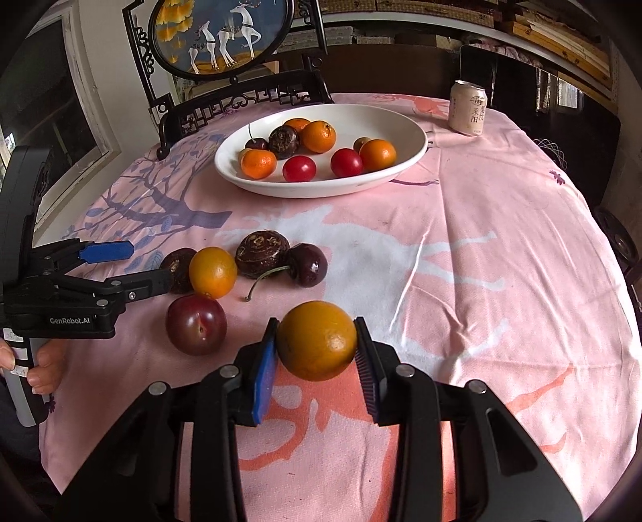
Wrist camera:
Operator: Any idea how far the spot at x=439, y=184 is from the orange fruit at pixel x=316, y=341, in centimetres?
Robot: 21.5 centimeters
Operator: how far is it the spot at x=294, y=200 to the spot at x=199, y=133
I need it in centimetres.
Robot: 41.2 centimeters
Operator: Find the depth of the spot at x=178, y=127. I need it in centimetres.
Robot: 44.3 centimeters
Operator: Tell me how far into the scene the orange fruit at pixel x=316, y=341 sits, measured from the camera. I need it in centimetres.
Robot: 9.5 centimeters
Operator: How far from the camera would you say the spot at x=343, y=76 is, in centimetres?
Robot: 90.1 centimeters
